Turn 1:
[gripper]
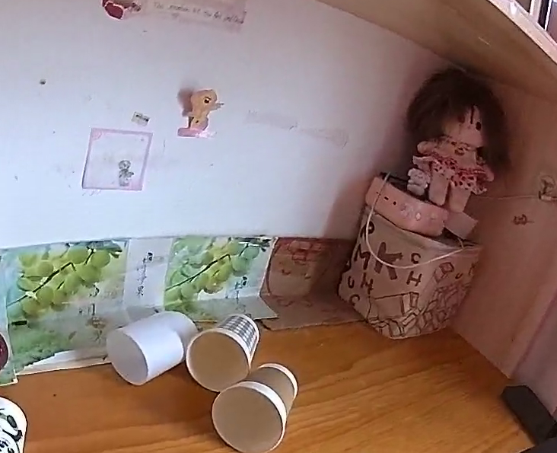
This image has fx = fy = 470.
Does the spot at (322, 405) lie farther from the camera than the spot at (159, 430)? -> yes
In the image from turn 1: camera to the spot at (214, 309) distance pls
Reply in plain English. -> I'd estimate 64.9 cm.
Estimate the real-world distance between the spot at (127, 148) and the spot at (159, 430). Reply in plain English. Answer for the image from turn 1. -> It's about 30.8 cm.
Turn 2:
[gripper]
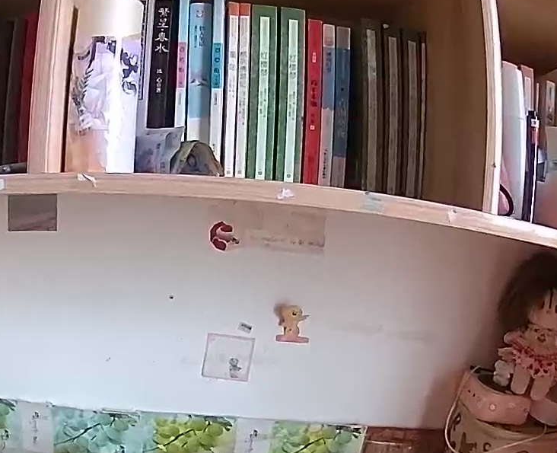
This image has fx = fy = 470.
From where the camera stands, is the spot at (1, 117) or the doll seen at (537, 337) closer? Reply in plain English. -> Going with the spot at (1, 117).
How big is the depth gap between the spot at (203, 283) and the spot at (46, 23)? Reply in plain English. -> Around 32.9 cm deeper.
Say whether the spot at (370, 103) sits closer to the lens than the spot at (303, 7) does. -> yes
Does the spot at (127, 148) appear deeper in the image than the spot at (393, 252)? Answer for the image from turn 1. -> no
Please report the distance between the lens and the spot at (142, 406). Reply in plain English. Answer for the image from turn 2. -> 67.3 cm, roughly.
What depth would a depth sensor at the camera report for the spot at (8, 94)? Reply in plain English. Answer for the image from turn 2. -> It's 47.3 cm away.
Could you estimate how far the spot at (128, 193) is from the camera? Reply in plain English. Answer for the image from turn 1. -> Maybe 52.9 cm.
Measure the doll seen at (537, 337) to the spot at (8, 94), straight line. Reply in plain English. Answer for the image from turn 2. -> 81.1 cm or so.
